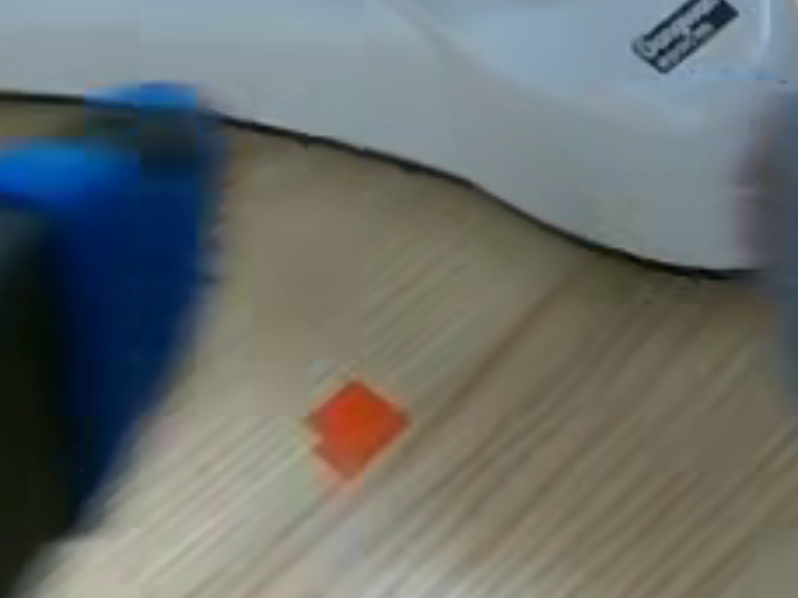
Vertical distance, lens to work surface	25.9 centimeters
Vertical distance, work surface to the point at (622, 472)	0.0 centimeters
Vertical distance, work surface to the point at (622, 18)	5.8 centimeters
